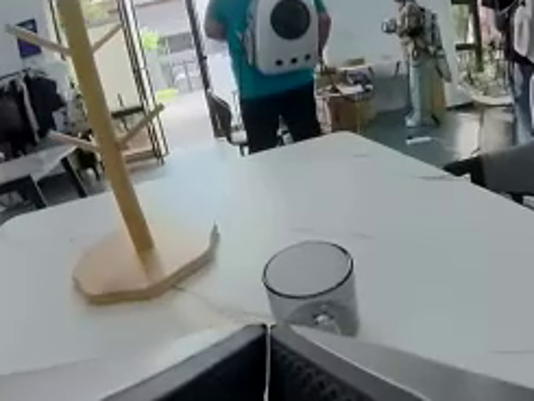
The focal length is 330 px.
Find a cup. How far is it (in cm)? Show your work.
Position in the image: (308, 286)
Opposite edges: (264, 287), (354, 287)
Size in the image = 354 - 264 = 90 px
True size ≈ 5.1 cm
Depth = focal length × true size / size in the image = 330 × 5.1 / 90 = 18.7 cm
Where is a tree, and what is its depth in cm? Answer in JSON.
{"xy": [118, 147], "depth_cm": 29.8}
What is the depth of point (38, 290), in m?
0.303
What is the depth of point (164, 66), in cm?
407.0
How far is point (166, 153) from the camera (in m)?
4.211
